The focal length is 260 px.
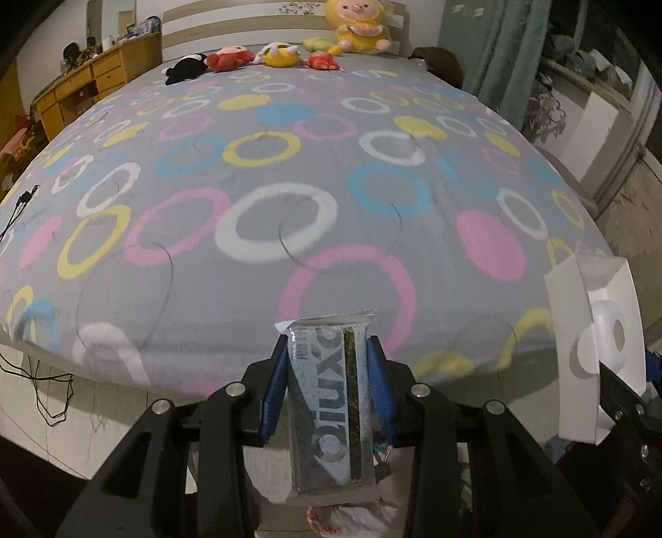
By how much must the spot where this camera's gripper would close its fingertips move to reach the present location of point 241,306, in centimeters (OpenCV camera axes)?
(-6.1, -1.5, 4.0)

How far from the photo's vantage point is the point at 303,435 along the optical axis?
95 mm

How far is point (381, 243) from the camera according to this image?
212 mm

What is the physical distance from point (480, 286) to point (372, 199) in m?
0.137

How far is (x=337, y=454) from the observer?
9.3cm

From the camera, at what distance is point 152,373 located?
0.482 ft

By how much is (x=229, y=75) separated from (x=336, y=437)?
3.107ft

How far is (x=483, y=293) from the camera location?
198 millimetres

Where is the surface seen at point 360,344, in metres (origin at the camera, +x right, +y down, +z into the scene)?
(0.015, 0.031, 0.115)

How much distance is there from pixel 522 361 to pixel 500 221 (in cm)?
17.2

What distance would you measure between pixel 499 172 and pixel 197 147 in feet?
1.617

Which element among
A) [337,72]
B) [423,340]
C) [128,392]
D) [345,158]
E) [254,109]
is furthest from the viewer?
[337,72]

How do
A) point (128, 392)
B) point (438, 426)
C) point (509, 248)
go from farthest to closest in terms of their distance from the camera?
point (128, 392) → point (509, 248) → point (438, 426)

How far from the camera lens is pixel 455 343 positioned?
0.180 meters

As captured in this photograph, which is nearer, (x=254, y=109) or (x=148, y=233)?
(x=148, y=233)

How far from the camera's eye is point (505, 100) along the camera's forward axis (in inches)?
29.25

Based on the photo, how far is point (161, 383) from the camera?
0.487 feet

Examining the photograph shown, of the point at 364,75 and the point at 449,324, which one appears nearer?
the point at 449,324

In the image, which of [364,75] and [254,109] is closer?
[254,109]

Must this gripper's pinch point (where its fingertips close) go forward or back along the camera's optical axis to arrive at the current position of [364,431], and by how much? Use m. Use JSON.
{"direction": "back", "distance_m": 0.032}

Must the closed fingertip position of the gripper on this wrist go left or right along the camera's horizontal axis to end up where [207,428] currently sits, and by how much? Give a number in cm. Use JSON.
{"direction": "left", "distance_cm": 3.4}

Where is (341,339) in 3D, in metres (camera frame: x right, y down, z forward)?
(0.006, 0.028, 0.114)

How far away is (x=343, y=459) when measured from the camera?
0.092 meters

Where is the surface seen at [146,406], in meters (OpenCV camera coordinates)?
(-0.468, 0.329, 0.466)

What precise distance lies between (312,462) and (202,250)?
0.173 m

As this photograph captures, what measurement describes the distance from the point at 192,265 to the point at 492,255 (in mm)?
284

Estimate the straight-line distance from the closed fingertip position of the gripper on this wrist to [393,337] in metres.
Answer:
0.065
